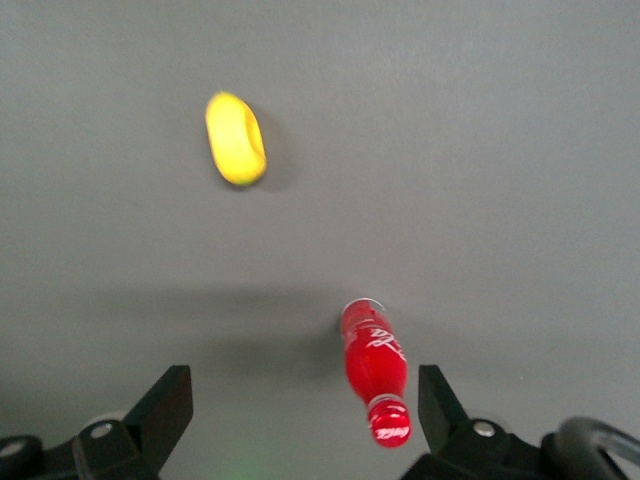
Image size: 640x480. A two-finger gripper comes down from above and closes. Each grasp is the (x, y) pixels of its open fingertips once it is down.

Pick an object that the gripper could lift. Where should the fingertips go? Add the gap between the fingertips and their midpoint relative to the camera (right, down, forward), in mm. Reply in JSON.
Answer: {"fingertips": [[337, 388], [428, 410]], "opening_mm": 64, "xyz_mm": [39, 105, 253]}

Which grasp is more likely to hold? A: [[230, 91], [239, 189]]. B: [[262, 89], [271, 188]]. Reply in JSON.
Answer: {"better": "A", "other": "slips"}

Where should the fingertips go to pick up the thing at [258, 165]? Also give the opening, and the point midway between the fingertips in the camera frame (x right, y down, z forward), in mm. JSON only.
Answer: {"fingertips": [[205, 146], [272, 136]], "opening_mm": 63, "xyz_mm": [-80, -93, 358]}

